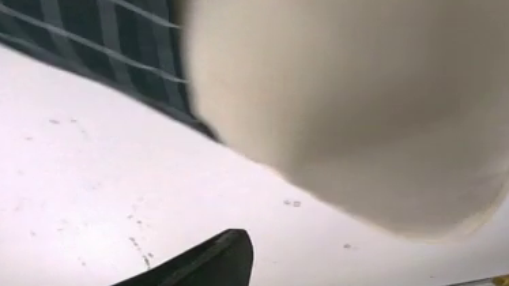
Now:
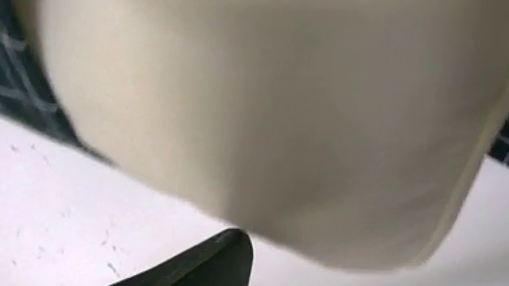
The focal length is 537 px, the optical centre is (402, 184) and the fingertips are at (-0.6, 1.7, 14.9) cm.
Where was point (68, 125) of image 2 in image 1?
[186, 98]
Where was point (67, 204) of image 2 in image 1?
[99, 178]
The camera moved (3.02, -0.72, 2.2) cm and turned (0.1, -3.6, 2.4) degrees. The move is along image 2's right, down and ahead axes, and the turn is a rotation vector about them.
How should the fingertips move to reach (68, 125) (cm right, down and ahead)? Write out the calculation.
In image 1: (186, 98)
Lens distortion: small
With the camera's turn undone = (186, 98) rotated by (-0.1, 3.6, -2.4) degrees = (221, 109)
Disparity in x = 221 - 68 = 153 px
Pixels from centre = 221 - 402 = -181 px
Depth = (focal length * move right - pixels from centre * move ahead) / disparity = (537 * 3.02 - (-181) * 2.2) / 153 = (1621.74 - (-398.2)) / 153 = 2019.94 / 153 = 13.2 cm
Right of the camera = (x - centre x) * depth / focal length = (68 - 402) * 13.2 / 537 = -8.2 cm
Down from the camera = (y - centre y) * depth / focal length = (125 - 184) * 13.2 / 537 = -1.5 cm
From the fingertips = (right, down, depth) - fingertips = (-8.2, -1.5, 13.2) - (-0.6, 1.7, 14.9) = (-7.6, -3.2, -1.7) cm
If I closed now, would that point be between the fingertips? no
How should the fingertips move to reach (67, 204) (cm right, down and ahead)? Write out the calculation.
In image 1: (99, 178)
Lens distortion: small
With the camera's turn undone = (99, 178) rotated by (-0.1, 3.6, -2.4) degrees = (142, 191)
Disparity in x = 142 - 67 = 75 px
Pixels from centre = 142 - 402 = -260 px
Depth = (focal length * move right - pixels from centre * move ahead) / disparity = (537 * 3.02 - (-260) * 2.2) / 75 = (1621.74 - (-572)) / 75 = 2193.74 / 75 = 29.2 cm
Right of the camera: about -18.5 cm
Down from the camera: about 1.1 cm
From the fingertips = (right, down, depth) - fingertips = (-18.5, 1.1, 29.2) - (-0.6, 1.7, 14.9) = (-17.9, -0.6, 14.3) cm
If I closed now, would that point be between the fingertips? no
